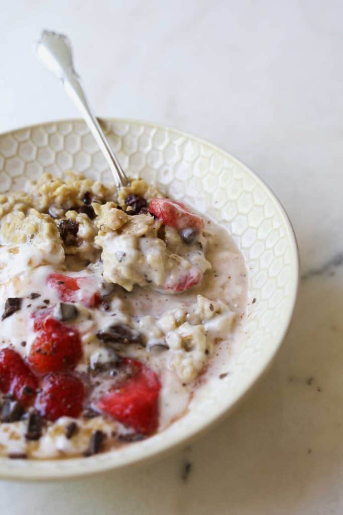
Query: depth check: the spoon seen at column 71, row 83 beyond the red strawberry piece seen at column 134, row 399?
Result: yep
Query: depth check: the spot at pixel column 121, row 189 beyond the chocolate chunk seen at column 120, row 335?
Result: yep
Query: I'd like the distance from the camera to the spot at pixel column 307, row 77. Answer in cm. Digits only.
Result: 52.4
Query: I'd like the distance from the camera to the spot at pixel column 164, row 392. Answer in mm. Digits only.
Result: 342
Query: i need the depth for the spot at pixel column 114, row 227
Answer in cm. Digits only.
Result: 38.6
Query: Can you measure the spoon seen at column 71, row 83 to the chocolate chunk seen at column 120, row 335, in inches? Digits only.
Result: 6.7
